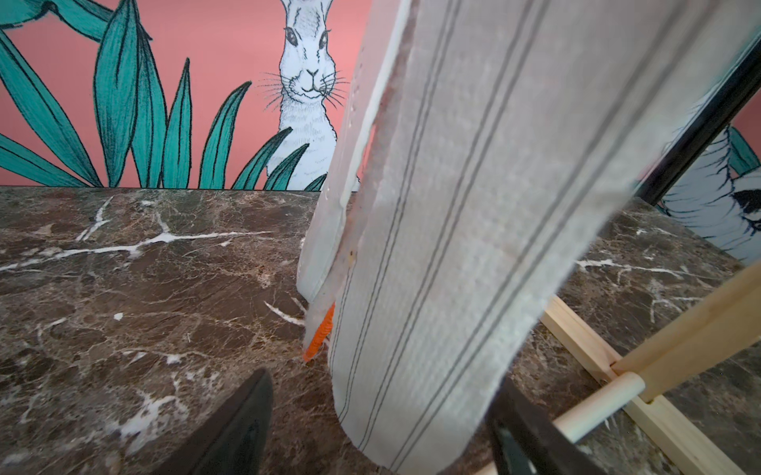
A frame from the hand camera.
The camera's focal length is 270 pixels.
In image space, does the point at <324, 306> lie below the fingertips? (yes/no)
no
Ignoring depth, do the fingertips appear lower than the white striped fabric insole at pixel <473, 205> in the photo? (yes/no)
yes
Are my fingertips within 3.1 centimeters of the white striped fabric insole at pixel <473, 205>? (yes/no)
no
